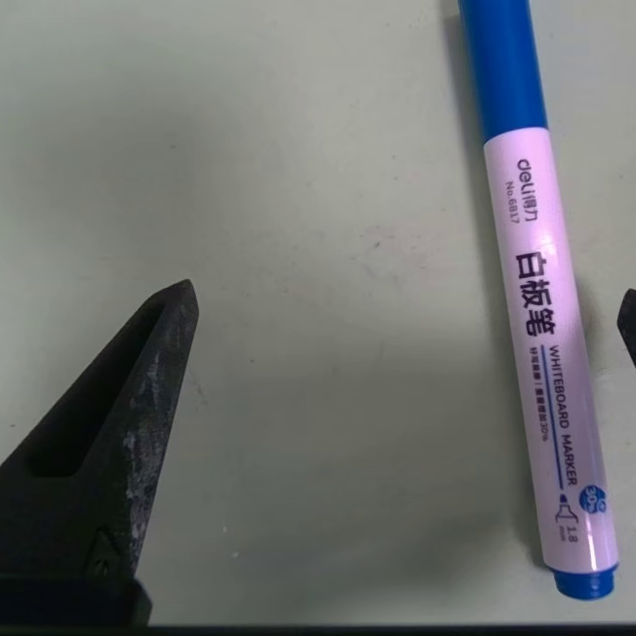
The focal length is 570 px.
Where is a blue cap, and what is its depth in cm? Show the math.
Position in the image: (507, 73)
Endpoints: (472, 70), (536, 58)
Span in pixels = sqrt((536 - 472)^2 + (70 - 58)^2) = 65 px
Real span ≈ 1.5 cm
Distance from the camera = focal length * real span / span in pixels = 570 * 1.5 / 65 = 13.2 cm
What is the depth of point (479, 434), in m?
0.141
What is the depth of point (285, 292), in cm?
14.4
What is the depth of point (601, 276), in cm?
14.2
